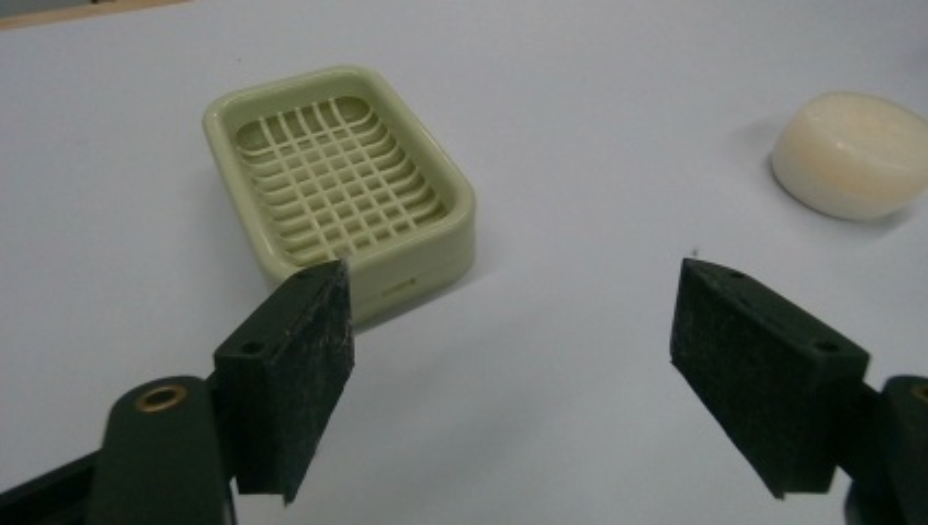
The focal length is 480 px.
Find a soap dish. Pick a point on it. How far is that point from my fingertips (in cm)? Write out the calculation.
Where the fingertips would meet: at (504, 294), depth ≈ 11.4 cm
Soap dish: at (349, 191), depth ≈ 20.9 cm
Ahead = object depth - fingertip depth = 20.9 - 11.4 = 9.5 cm
Right of the fingertips ≈ -6.0 cm
Down from the fingertips ≈ -3.9 cm
Straight-line distance = √(ahead² + right² + down²) = √(9.5² + (-6.0)² + (-3.9)²) = 11.9 cm
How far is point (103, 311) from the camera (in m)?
0.184
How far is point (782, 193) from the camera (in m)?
0.245
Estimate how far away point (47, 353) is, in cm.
17.3
